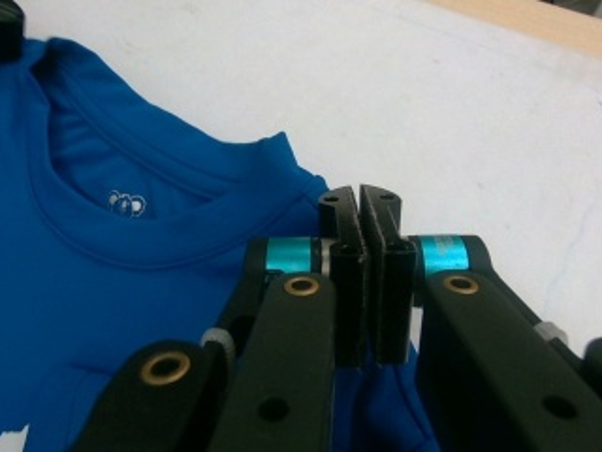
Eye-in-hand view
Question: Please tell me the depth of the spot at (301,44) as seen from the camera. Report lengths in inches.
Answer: 10 in

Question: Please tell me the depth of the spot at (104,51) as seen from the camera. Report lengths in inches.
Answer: 10 in

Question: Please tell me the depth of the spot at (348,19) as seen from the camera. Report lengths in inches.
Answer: 10 in

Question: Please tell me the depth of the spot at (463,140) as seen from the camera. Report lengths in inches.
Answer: 8 in

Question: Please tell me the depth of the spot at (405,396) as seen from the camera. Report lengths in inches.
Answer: 5 in

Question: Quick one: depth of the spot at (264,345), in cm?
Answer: 6 cm

